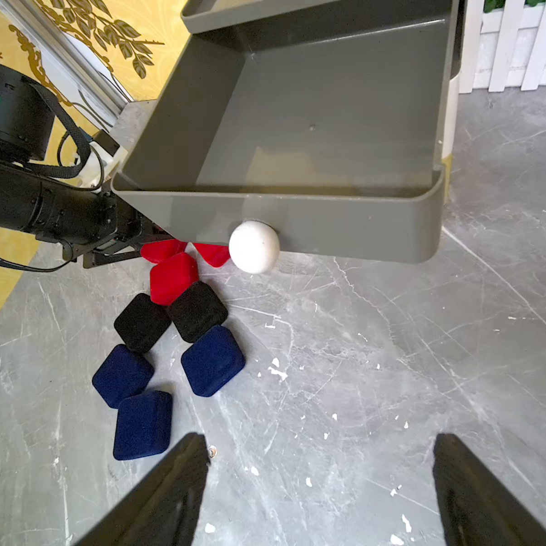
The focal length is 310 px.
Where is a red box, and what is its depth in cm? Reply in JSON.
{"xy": [175, 271], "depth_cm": 39.8}
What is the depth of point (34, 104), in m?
0.279
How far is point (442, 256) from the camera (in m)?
0.323
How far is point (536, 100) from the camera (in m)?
0.366
